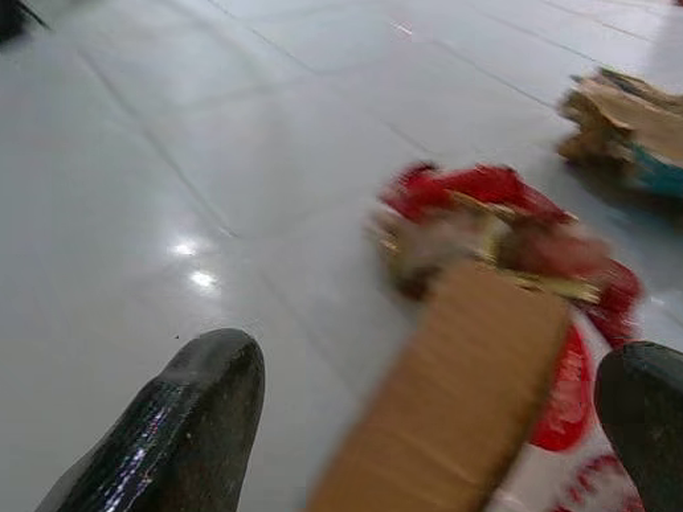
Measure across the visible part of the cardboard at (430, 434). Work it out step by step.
Physical span ≈ 3.4 cm
Edge pixels: (370, 404), (506, 472)
Apparent span = sqrt((506 - 370)^2 + (472 - 404)^2) = 152 px
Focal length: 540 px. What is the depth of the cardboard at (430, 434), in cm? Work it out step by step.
Depth = focal length * physical span / apparent span = 540 * 3.4 / 152 = 12.1 cm
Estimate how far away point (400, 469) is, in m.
0.117
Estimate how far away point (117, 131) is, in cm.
23.9
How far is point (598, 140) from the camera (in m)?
0.225
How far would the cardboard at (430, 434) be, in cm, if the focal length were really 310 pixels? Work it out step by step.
Depth = focal length * physical span / apparent span = 310 * 3.4 / 152 = 6.9 cm
